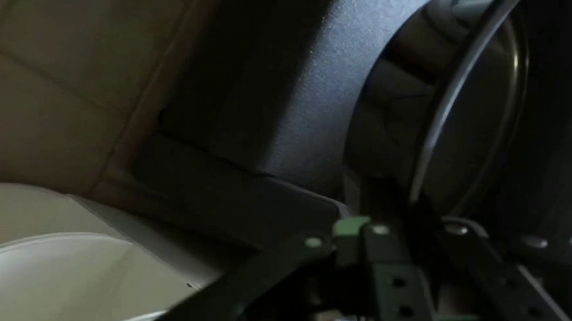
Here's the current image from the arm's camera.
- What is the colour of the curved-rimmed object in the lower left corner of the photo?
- Off-white
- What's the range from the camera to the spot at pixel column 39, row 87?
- 92.6 centimeters.
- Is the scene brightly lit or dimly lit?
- Dimly lit
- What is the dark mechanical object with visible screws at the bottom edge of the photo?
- It appears to be part of the gripper to which the camera is attached.
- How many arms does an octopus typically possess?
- An octopus typically possesses eight arms.
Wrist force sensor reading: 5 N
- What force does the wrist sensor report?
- The wrist sensor reports a force of 5 N.
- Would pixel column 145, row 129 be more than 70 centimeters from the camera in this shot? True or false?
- True.
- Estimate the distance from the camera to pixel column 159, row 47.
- 107.1 centimeters.
